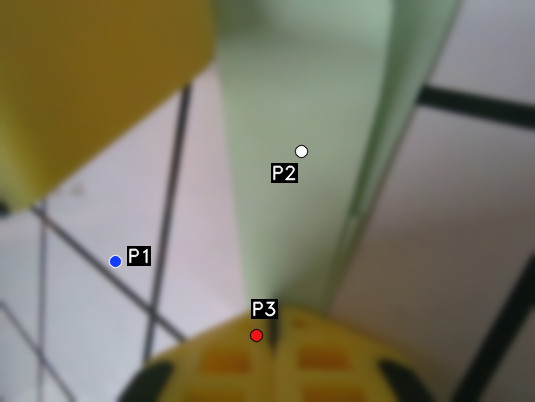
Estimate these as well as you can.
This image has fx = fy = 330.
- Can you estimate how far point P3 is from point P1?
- Around 96 mm.
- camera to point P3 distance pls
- Depth: 74 mm.
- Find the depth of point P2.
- Its depth is about 82 mm.
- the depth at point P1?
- The camera is 145 mm from point P1.
